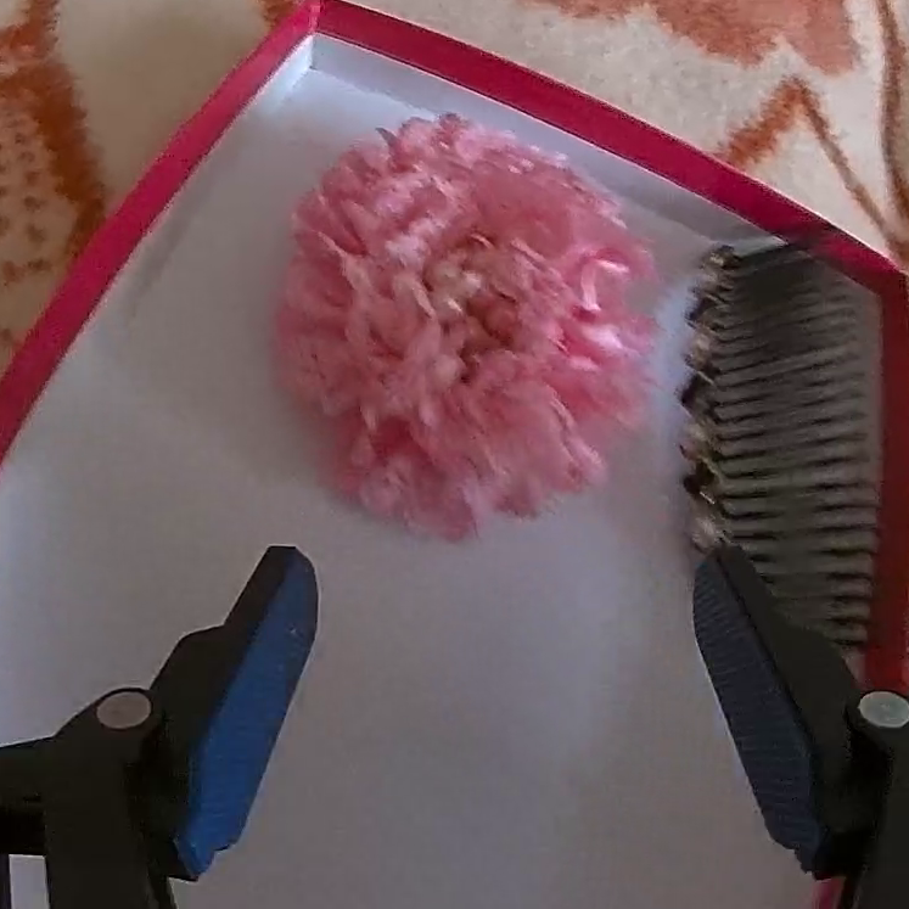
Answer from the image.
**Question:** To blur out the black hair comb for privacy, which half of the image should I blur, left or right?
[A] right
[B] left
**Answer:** [A] right

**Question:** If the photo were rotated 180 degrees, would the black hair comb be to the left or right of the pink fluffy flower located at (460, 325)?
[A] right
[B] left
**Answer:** [B] left

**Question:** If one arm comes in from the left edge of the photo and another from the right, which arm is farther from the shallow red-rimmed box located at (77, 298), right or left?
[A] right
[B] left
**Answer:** [A] right

